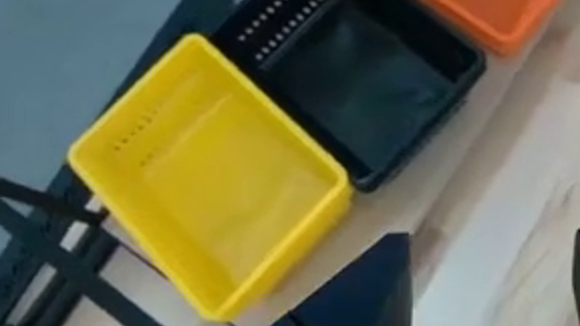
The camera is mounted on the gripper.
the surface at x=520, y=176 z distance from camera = 18.1 in.
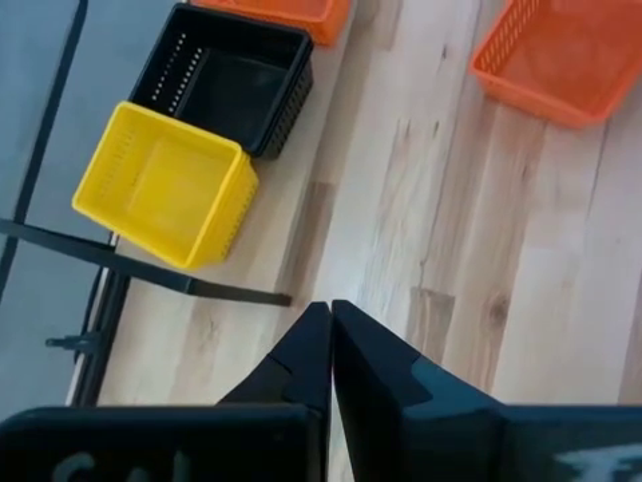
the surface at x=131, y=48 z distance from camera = 67.8 in.
